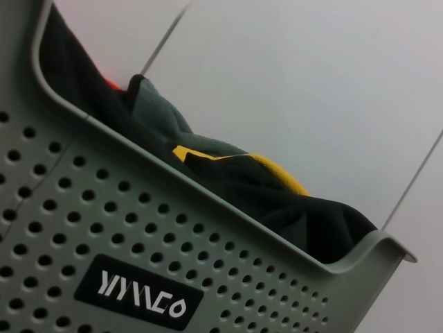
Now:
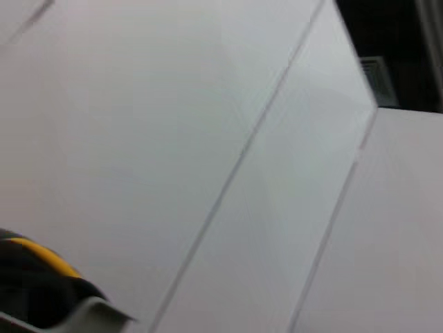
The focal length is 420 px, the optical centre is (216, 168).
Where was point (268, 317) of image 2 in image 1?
out of view
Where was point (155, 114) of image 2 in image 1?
[393, 9]
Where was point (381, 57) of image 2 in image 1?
out of view
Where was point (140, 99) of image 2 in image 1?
out of view
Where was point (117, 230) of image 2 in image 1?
[341, 152]
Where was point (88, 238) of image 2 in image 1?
[312, 159]
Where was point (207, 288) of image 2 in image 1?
[435, 223]
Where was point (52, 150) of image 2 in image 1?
[280, 58]
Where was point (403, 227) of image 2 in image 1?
out of view
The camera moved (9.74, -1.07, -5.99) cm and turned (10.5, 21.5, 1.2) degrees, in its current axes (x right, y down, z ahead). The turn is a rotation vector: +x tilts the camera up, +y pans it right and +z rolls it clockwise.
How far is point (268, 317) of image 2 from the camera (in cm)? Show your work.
Same point in image 1: out of view, so can't triangulate
Depth ≈ 91.2 cm
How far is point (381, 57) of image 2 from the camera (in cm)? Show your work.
Same point in image 1: out of view, so can't triangulate
Depth ≈ 282.7 cm
